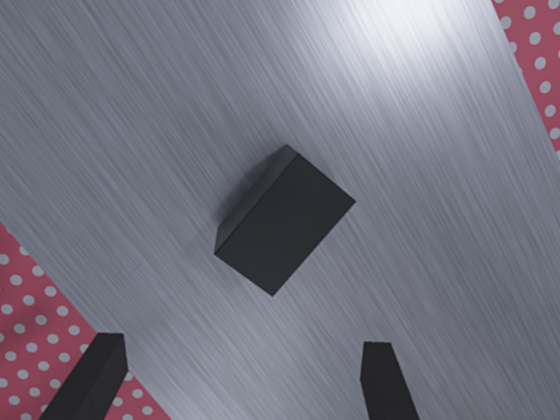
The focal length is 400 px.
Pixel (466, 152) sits 273 millimetres from the camera.
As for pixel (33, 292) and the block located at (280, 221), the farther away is pixel (33, 292).
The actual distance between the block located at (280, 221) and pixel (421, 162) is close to 115 millimetres.
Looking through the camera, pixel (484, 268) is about 297 millimetres away.
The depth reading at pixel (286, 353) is 298 millimetres.
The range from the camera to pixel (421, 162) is 272 millimetres.
